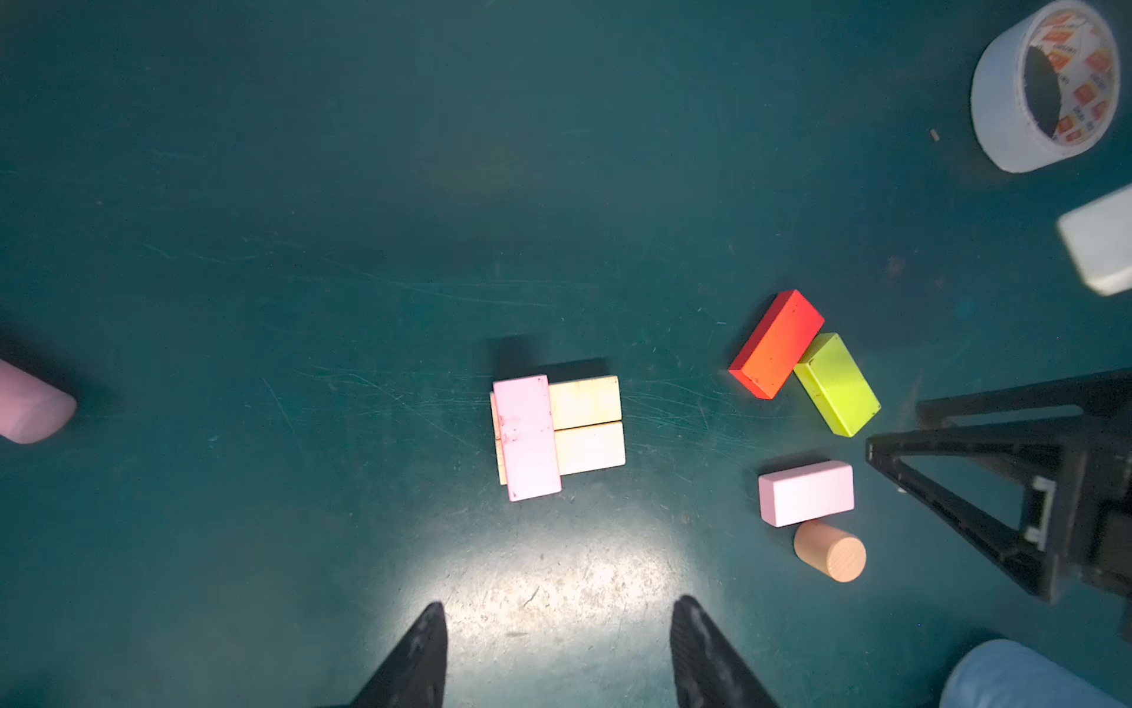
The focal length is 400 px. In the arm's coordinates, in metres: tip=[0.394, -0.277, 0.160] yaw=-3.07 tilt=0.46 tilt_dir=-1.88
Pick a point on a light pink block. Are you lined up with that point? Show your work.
Light pink block: at (526, 438)
Spot straight below the gripper: (514, 475)
Offset right in the image ≈ 0.006 m
Offset up in the image ≈ 0.019 m
Image right, in the arm's axes = (cos(yaw), sin(yaw)) = (cos(-3.07), sin(-3.07)) = (-0.997, -0.072)
Image up, in the arm's axes = (-sin(yaw), cos(yaw)) = (0.072, -0.997)
Move = offset right × image right + offset up × image up = 0.006 × (-0.997, -0.072) + 0.019 × (0.072, -0.997) = (-0.005, -0.019) m
Goal = tip + move = (0.394, -0.277) + (-0.005, -0.019) = (0.389, -0.296) m
Distance to move = √((-0.005)² + (-0.019)²) = 0.01965 m
Lined up (within 0.02 m)? 0.01965 < 0.02, so yes
